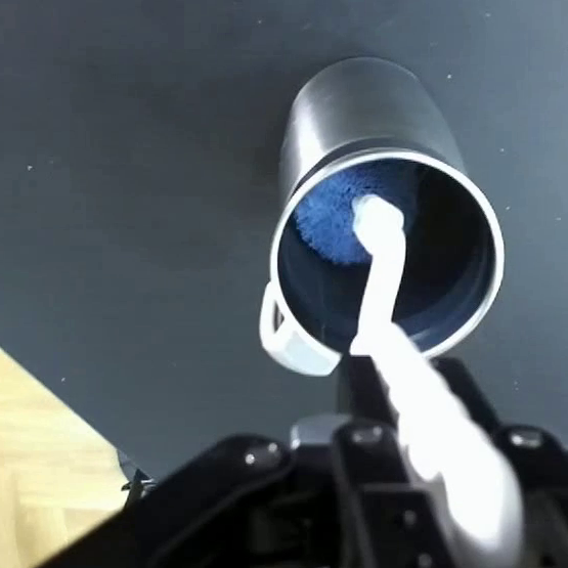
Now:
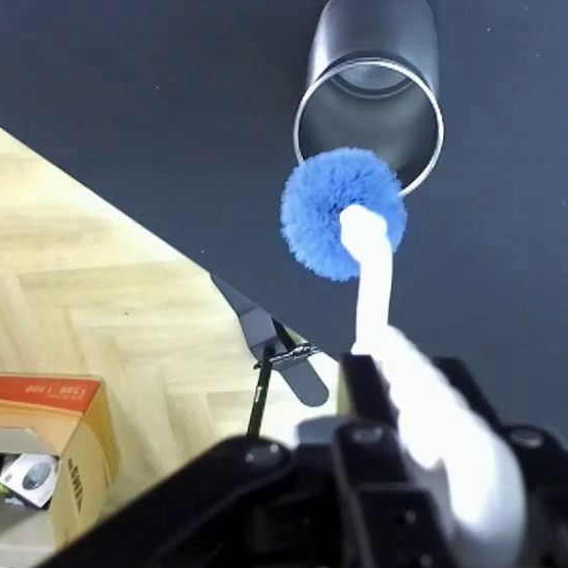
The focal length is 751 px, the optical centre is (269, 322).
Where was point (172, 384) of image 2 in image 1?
[25, 493]
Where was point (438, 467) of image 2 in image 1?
moved
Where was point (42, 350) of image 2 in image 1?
out of view
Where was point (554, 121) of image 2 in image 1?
[517, 287]
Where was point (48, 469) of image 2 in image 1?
out of view
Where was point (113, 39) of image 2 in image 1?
out of view
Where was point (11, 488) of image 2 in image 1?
out of view
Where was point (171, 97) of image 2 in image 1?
[46, 183]
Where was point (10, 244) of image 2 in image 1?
out of view
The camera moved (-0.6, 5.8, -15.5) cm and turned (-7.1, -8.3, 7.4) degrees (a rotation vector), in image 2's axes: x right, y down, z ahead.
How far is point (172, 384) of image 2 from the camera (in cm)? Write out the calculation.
Match in image 1: (25, 493)
Lens distortion: small
Without the rotation = (25, 493) rotated by (7.1, 8.3, -7.4) degrees = (161, 415)
Parallax in y = 415 − 384 = 31 px
Pixels from centre = 415 − 322 = 93 px
Depth = (focal length × move down − pixels from centre × move ahead) ÷ parallax = (751 × 5.8 − 93 × (-15.5)) ÷ 31 = (4355.8 − (-1441.5)) ÷ 31 = 5797.3 ÷ 31 = 187.0 cm
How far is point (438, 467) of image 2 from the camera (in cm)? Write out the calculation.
Match in image 1: it moved, so can't triangulate
Depth ≈ 12.8 cm
